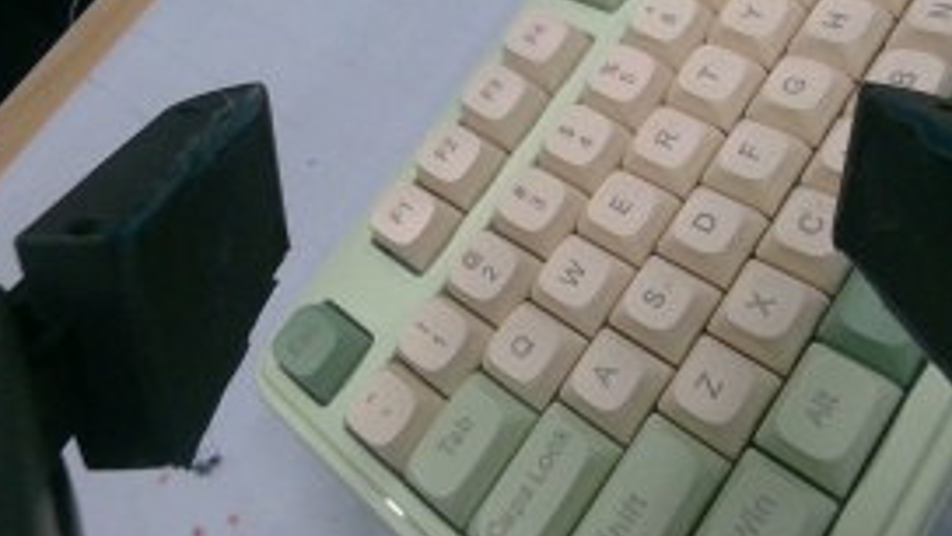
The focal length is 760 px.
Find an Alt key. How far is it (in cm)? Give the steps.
Position in the image: (820, 418)
Edges: (799, 467), (859, 364)
Apparent span = √((859 - 799)² + (467 - 364)²) = 119 px
True span ≈ 2.1 cm
Depth = focal length × true span / apparent span = 760 × 2.1 / 119 = 13.4 cm
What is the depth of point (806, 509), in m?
0.13
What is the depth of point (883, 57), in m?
0.16
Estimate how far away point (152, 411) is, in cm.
7.3
